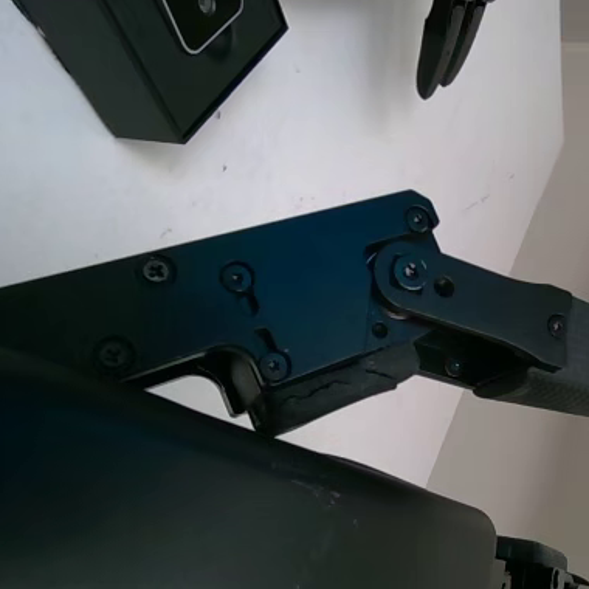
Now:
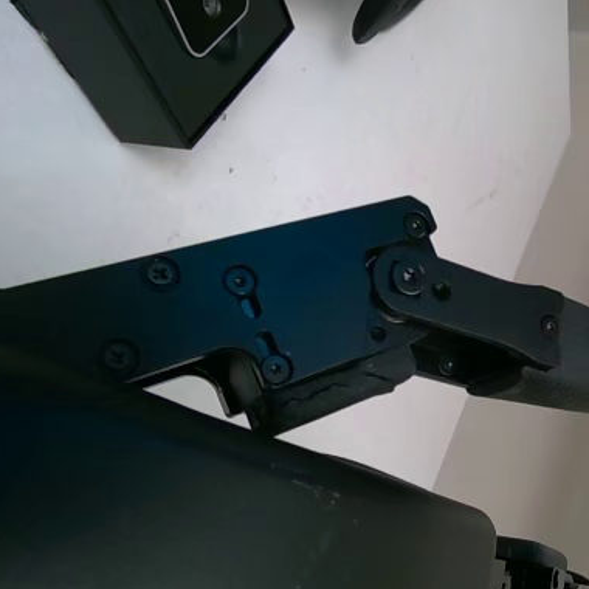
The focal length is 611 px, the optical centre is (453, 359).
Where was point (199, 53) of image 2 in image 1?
[194, 50]
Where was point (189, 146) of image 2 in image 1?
[183, 141]
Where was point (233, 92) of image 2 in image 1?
[227, 89]
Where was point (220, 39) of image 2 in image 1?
[215, 37]
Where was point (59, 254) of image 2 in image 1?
[54, 247]
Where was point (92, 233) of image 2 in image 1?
[86, 227]
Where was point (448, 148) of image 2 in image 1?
[441, 151]
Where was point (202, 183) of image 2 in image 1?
[196, 180]
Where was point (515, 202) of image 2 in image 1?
[508, 206]
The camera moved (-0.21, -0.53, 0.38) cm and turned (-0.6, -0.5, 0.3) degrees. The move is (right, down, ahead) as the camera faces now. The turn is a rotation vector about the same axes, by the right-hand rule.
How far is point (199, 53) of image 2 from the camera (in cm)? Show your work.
In image 1: (194, 50)
Lens distortion: small
Without the rotation = (194, 50) rotated by (0.6, 0.5, -0.3) degrees = (197, 44)
Shift in y = 44 - 53 = -9 px, too small to triangulate
Estimated depth: about 22.9 cm
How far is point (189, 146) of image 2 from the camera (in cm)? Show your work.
In image 1: (183, 141)
Lens distortion: small
Without the rotation = (183, 141) rotated by (0.6, 0.5, -0.3) degrees = (187, 136)
Shift in y = 136 - 146 = -10 px
Pixels from centre = 136 - 359 = -223 px
Depth = (focal length * move down - pixels from centre * move ahead) / shift = (611 * (-0.53) - (-223) * 0.38) / (-10) = (-323.83 - (-84.74)) / (-10) = -239.09 / (-10) = 23.9 cm
